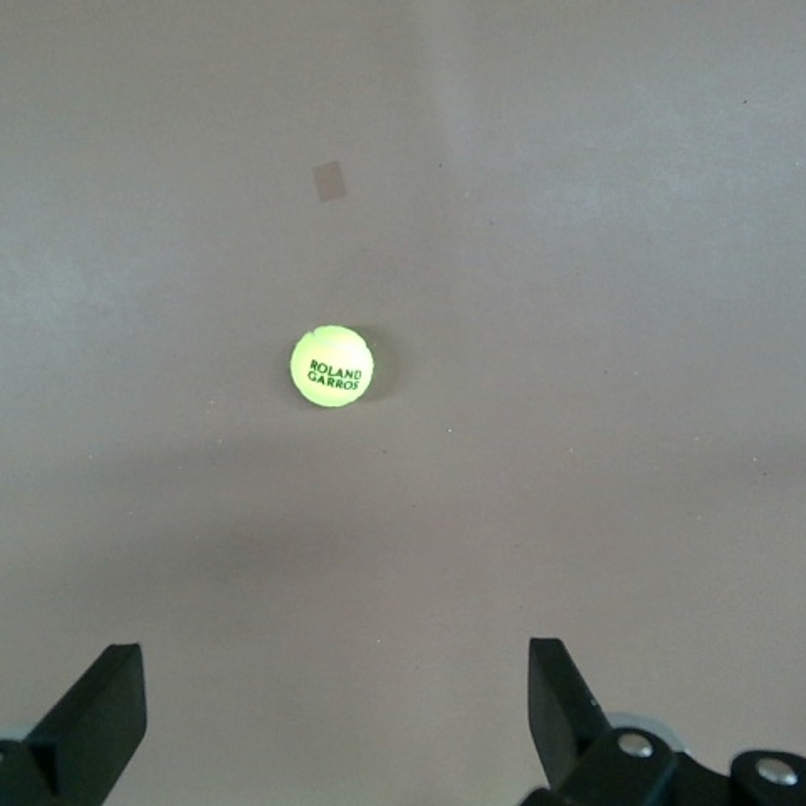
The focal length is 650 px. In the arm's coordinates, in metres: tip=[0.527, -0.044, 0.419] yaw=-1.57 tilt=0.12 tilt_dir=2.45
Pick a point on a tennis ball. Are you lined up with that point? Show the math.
Tennis ball: at (333, 360)
Going straight down, the gripper lands at: (407, 392)
Offset right in the picture ≈ -0.056 m
Offset up in the picture ≈ 0.037 m
Picture right, in the arm's axes = (cos(yaw), sin(yaw)) = (cos(-1.57), sin(-1.57)) = (0.001, -1.000)
Picture up, in the arm's axes = (-sin(yaw), cos(yaw)) = (1.000, 0.001)
Move = offset right × picture right + offset up × picture up = -0.056 × (0.001, -1.000) + 0.037 × (1.000, 0.001) = (0.037, 0.056) m
Goal = tip + move = (0.527, -0.044) + (0.037, 0.056) = (0.564, 0.012) m
Length of the move = √(0.037² + 0.056²) = 0.067 m
Lined up (within 0.02 m)? 0.067 ≥ 0.02, so no
